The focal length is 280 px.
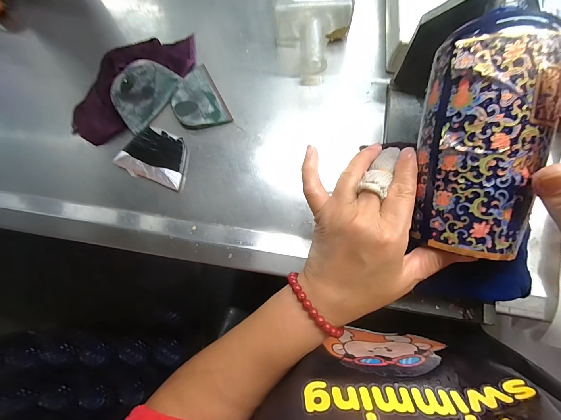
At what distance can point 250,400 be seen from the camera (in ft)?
0.755

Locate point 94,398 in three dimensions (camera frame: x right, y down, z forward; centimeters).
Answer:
(-49.0, 49.8, 73.7)

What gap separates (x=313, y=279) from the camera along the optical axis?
0.229 metres

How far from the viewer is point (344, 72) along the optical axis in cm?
34.3

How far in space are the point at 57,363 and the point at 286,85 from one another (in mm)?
901

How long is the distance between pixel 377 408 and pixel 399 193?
0.147m

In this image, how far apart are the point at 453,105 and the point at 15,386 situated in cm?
115.2

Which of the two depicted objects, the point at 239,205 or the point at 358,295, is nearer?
the point at 358,295

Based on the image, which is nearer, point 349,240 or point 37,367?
point 349,240

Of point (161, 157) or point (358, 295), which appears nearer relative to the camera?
point (358, 295)

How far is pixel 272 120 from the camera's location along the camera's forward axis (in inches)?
13.20

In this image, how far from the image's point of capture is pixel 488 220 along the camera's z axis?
0.613ft

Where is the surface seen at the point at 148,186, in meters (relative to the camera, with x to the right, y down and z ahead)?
(-0.158, -0.028, 0.334)

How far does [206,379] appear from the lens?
241 millimetres

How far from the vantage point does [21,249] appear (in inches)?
39.21

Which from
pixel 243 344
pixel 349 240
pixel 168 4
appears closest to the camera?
pixel 349 240

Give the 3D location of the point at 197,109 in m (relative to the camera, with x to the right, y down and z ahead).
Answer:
(-0.099, -0.121, 0.335)

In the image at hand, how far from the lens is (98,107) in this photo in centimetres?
33.6

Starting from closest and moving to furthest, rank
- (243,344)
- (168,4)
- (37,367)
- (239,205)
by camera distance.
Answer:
(243,344) → (239,205) → (168,4) → (37,367)

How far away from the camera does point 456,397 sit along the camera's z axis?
194 mm

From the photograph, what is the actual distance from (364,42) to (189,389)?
0.418 m

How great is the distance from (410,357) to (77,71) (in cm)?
61.0

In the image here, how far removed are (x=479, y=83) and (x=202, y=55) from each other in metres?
0.309
